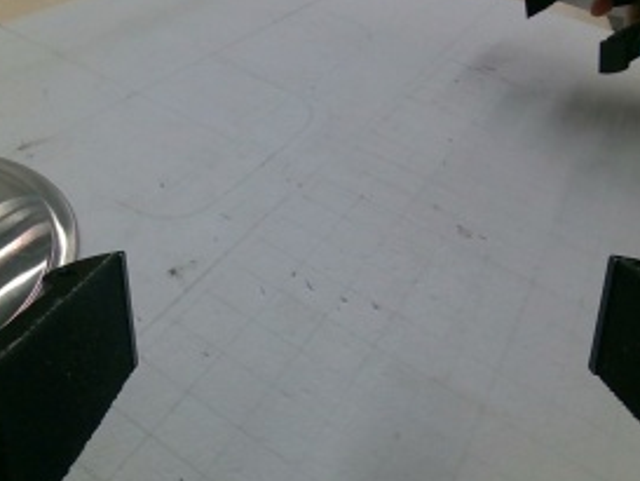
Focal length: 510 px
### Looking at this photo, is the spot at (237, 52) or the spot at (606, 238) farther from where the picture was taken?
The spot at (237, 52).

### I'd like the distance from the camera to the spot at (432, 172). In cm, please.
29.8 cm.

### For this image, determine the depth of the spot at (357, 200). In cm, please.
27.0 cm.

